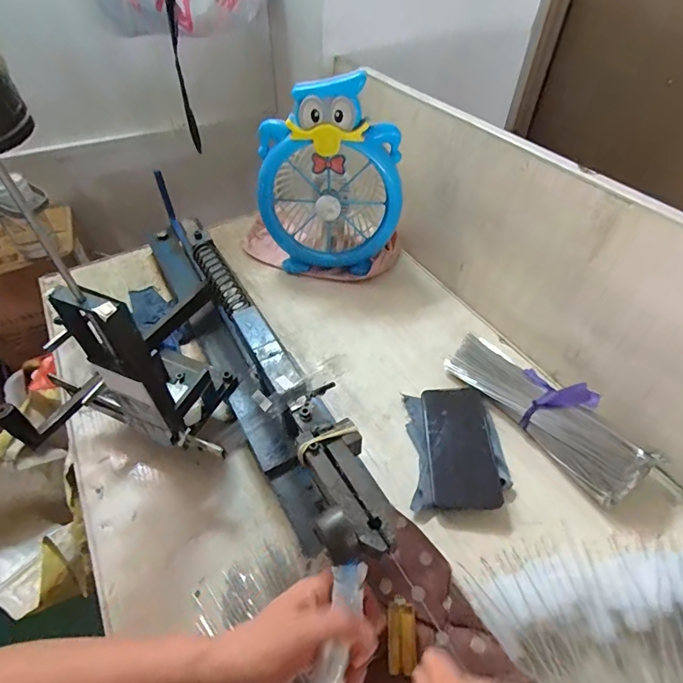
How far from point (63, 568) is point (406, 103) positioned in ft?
2.603

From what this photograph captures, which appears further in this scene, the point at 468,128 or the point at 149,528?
the point at 468,128

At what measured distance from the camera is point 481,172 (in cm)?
61.4

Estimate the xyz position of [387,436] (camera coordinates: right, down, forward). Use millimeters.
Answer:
(60, 124, 567)

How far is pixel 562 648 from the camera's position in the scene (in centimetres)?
39.5

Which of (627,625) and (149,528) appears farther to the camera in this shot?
(149,528)

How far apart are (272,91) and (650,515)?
3.929 ft

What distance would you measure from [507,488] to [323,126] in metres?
0.532

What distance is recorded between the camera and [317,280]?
779 mm

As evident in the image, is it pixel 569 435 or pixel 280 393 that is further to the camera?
pixel 569 435

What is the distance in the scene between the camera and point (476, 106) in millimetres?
1007

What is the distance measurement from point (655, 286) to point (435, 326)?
30.1 cm

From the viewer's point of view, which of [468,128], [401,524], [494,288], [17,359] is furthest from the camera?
[17,359]

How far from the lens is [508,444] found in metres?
0.559

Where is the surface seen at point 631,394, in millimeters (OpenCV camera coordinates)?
(354, 65, 530)

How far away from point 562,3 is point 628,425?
135.8 cm

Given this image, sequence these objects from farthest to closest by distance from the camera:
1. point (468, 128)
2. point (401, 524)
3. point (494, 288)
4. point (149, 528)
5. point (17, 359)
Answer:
point (17, 359)
point (494, 288)
point (468, 128)
point (149, 528)
point (401, 524)

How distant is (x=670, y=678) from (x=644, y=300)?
1.169 feet

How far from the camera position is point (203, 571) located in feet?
1.503

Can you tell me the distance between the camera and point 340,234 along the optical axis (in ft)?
2.759

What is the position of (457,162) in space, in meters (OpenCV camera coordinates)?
(0.174, -0.269, 0.654)

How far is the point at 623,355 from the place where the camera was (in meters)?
0.525

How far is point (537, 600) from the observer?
401mm
